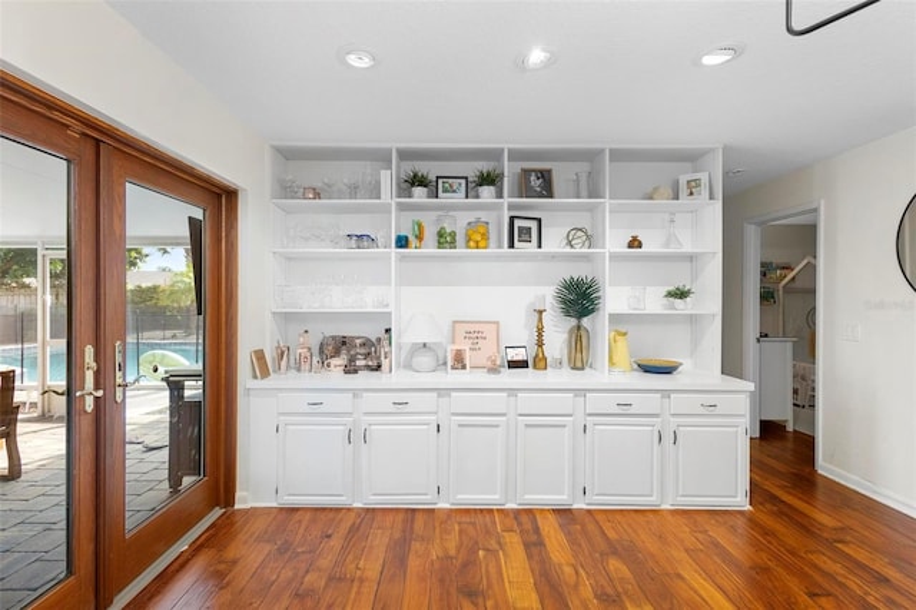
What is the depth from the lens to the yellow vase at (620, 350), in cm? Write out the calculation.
Edge pixels: (620, 329), (620, 371)
Physical span across the line of sight ≈ 31.0 cm
Span in pixels = 371 - 329 = 42 px
Focal length ≈ 470 px
Distance from the camera = focal length × physical span / span in pixels = 470 × 31.0 / 42 = 346.9 cm
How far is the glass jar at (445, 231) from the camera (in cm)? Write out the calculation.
Edge pixels: (446, 213), (446, 249)
Physical span across the line of sight ≈ 26.2 cm
Span in pixels = 249 - 213 = 36 px
Distance from the camera = focal length × physical span / span in pixels = 470 × 26.2 / 36 = 342.1 cm
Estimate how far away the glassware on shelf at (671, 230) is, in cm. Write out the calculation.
Edge pixels: (672, 213), (672, 249)
Physical span across the line of sight ≈ 26.6 cm
Span in pixels = 249 - 213 = 36 px
Distance from the camera = focal length × physical span / span in pixels = 470 × 26.6 / 36 = 347.3 cm
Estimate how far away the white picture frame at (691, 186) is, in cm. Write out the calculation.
Edge pixels: (677, 186), (710, 186)
Physical span across the line of sight ≈ 23.4 cm
Span in pixels = 710 - 677 = 33 px
Distance from the camera = focal length × physical span / span in pixels = 470 × 23.4 / 33 = 333.3 cm
